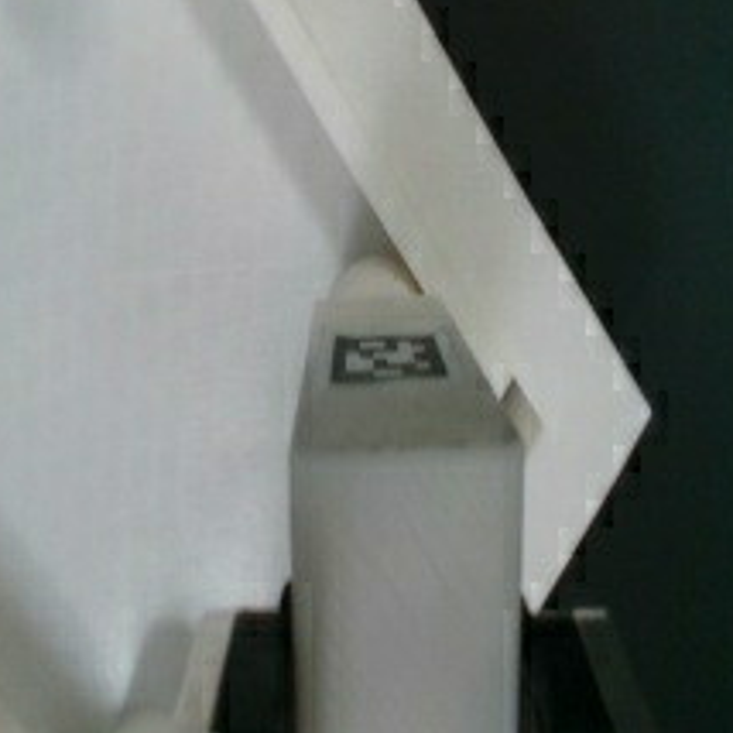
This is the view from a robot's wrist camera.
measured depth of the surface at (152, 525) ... 6.8 inches
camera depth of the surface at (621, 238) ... 6.2 inches
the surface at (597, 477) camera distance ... 5.5 inches
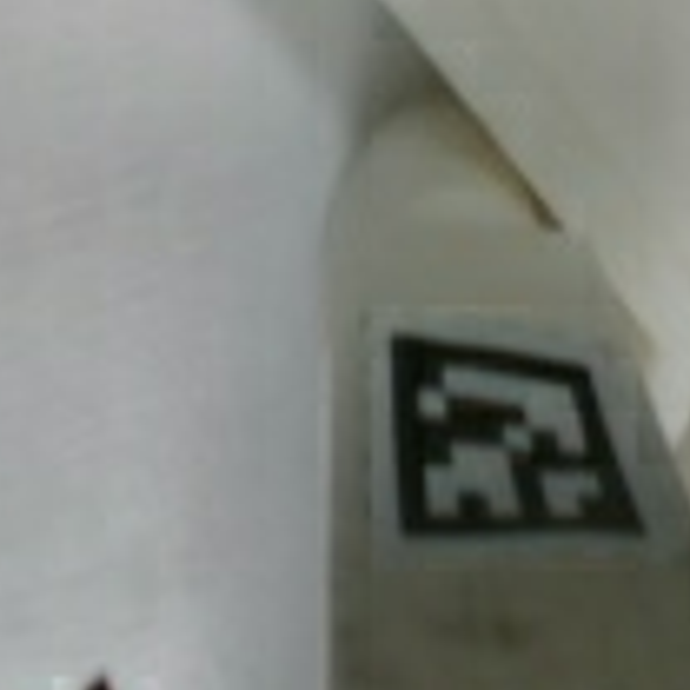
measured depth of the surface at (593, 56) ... 4.7 inches
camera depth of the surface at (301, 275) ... 6.0 inches
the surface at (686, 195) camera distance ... 4.9 inches
